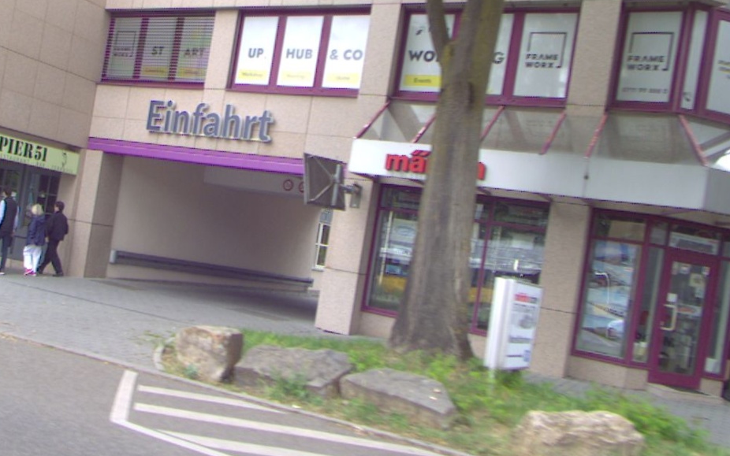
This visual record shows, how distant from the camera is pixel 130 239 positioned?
19039 mm

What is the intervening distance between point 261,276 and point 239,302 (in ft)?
19.2

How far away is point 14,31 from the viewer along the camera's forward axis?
15433 millimetres

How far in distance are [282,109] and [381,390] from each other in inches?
369

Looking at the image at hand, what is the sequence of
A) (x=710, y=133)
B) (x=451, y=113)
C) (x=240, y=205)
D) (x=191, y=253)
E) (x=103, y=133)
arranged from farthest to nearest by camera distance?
1. (x=240, y=205)
2. (x=191, y=253)
3. (x=103, y=133)
4. (x=710, y=133)
5. (x=451, y=113)

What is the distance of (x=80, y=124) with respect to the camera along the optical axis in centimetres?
1754

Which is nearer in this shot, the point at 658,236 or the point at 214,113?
the point at 658,236

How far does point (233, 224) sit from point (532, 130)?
11.7m

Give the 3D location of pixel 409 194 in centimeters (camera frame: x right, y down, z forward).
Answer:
(79, -61, 1533)

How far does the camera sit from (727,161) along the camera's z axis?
13.4 meters

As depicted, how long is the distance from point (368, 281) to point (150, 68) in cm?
715

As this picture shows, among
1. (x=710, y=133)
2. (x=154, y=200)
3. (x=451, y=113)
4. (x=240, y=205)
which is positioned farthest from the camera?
(x=240, y=205)

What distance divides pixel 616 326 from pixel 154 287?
34.0 feet

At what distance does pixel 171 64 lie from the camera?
17.2 m

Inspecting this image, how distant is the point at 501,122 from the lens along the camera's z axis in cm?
1410

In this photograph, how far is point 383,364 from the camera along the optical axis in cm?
834

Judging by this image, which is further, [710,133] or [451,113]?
[710,133]

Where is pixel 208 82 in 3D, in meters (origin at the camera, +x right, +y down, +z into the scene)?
(-3.40, -3.06, 16.58)

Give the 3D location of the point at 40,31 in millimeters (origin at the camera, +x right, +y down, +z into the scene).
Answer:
(-7060, -4164, 16074)

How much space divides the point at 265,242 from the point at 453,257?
53.7ft

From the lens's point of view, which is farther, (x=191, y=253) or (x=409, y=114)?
(x=191, y=253)

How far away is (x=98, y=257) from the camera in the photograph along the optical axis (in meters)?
18.0

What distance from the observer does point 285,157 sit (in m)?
15.7
